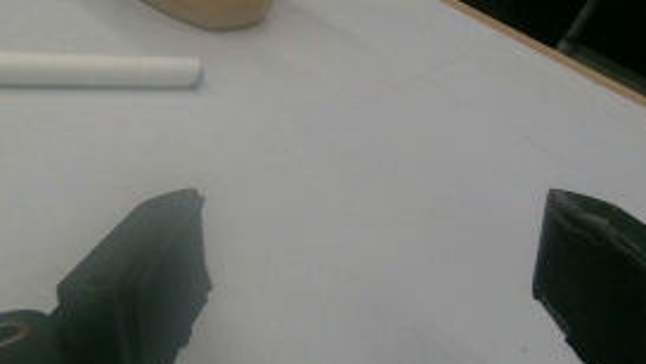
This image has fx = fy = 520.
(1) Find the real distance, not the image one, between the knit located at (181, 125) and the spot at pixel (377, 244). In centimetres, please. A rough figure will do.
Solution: This photo doesn't show any knit.
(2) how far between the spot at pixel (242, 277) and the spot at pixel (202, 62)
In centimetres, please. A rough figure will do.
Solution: 13 cm.
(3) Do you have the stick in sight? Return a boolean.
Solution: True
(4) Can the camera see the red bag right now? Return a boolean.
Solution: False
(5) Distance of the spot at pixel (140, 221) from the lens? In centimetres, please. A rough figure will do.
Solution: 8 cm.
